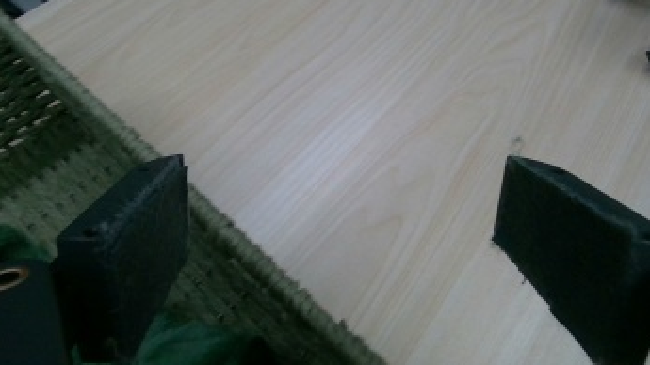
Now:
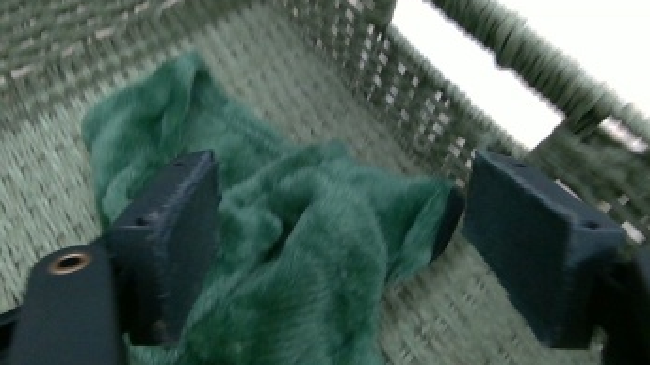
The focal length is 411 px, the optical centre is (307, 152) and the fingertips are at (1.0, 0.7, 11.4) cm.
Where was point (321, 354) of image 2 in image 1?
out of view
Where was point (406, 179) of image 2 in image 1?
[209, 337]
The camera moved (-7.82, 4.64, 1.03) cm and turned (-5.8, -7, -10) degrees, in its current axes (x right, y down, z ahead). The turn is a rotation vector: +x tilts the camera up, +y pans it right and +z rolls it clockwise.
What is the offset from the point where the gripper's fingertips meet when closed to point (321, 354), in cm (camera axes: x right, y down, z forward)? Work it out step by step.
Same point in image 1: out of view, so can't triangulate
Estimated depth ≈ 14.8 cm
Right of the camera = (x − centre x) × depth ÷ focal length = (321 − 307) × 14.8 ÷ 411 = 0.5 cm
Down from the camera = (y − centre y) × depth ÷ focal length = (354 − 152) × 14.8 ÷ 411 = 7.3 cm
From the fingertips = (right, down, depth) − fingertips = (0.5, 7.3, 14.8) − (1.0, 0.7, 11.4) = (-0.5, 6.6, 3.4) cm
Is that point where the fingertips would close? no
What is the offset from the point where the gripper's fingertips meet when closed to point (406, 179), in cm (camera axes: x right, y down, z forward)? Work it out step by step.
Same point in image 1: (209, 337)
Lens distortion: small
Without the rotation = (209, 337) rotated by (5.8, 7, 10) degrees = (238, 271)
Parallax in x = 238 − 406 = -168 px
Pixels from centre = 238 − 307 = -69 px
Depth = (focal length × move right − pixels from centre × move ahead) ÷ parallax = (411 × (-7.82) − (-69) × 1.03) ÷ (-168) = (-3214.02 − (-71.07)) ÷ (-168) = -3142.95 ÷ (-168) = 18.7 cm
Right of the camera = (x − centre x) × depth ÷ focal length = (406 − 307) × 18.7 ÷ 411 = 4.5 cm
Down from the camera = (y − centre y) × depth ÷ focal length = (179 − 152) × 18.7 ÷ 411 = 1.2 cm
From the fingertips = (right, down, depth) − fingertips = (4.5, 1.2, 18.7) − (1.0, 0.7, 11.4) = (3.5, 0.5, 7.3) cm
Is that point where the fingertips would close? no
